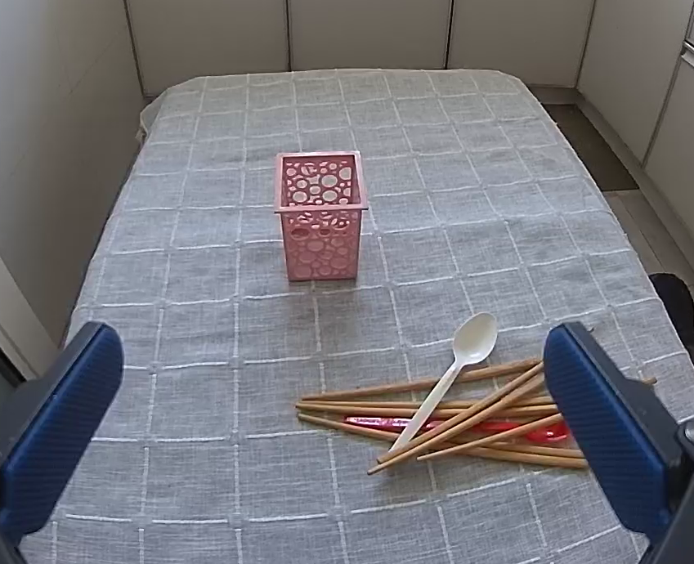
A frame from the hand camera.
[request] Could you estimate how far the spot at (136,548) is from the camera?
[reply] 12.0 inches
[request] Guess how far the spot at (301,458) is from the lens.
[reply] 14.3 inches
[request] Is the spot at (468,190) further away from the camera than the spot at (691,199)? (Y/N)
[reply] N
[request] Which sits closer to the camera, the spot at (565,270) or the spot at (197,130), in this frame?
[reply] the spot at (565,270)
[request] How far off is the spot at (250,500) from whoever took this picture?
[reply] 13.4 inches
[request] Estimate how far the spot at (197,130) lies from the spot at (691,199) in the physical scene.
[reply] 36.1 inches
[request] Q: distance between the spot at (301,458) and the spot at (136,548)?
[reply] 5.6 inches
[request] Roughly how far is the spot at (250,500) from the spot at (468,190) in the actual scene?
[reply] 16.2 inches
